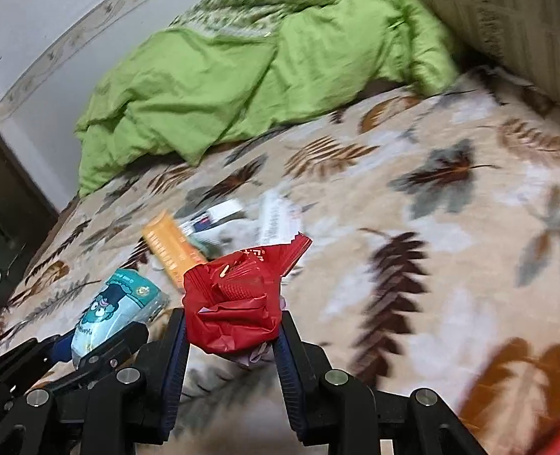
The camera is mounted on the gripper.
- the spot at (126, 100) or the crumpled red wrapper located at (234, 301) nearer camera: The crumpled red wrapper located at (234, 301)
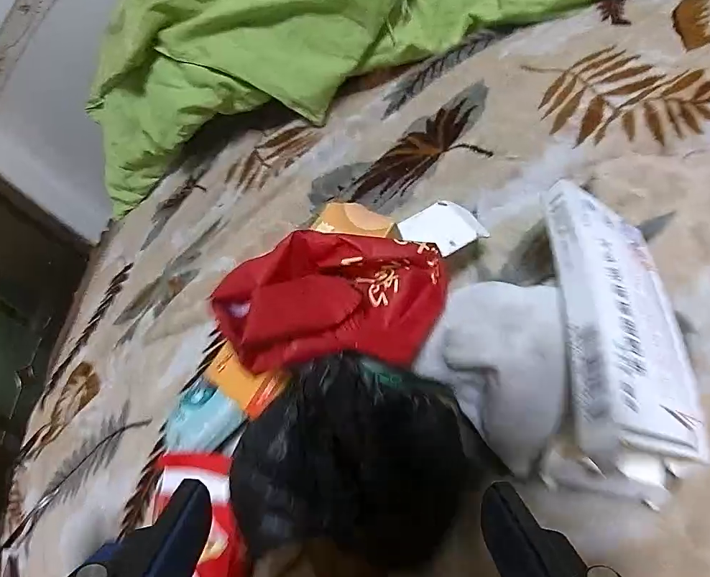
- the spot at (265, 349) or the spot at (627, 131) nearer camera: The spot at (265, 349)
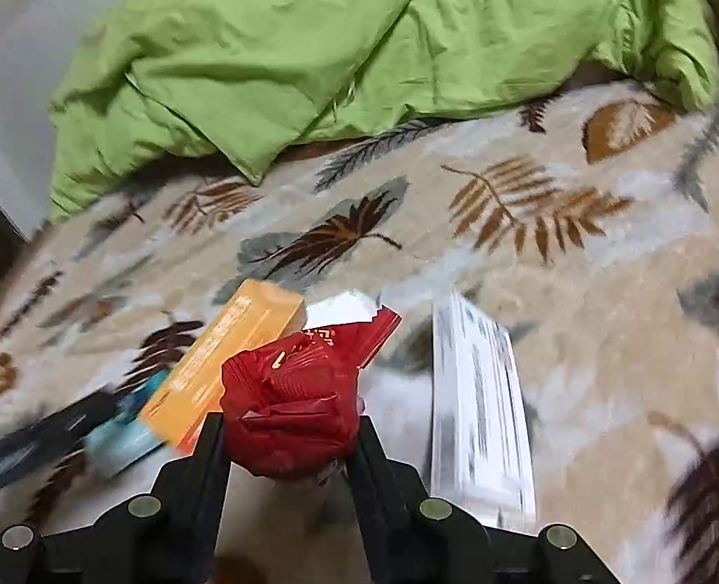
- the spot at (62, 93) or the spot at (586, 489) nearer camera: The spot at (586, 489)
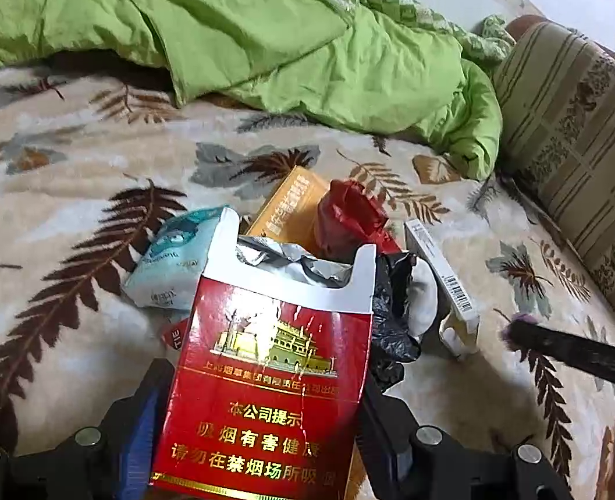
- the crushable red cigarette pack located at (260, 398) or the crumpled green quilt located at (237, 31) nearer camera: The crushable red cigarette pack
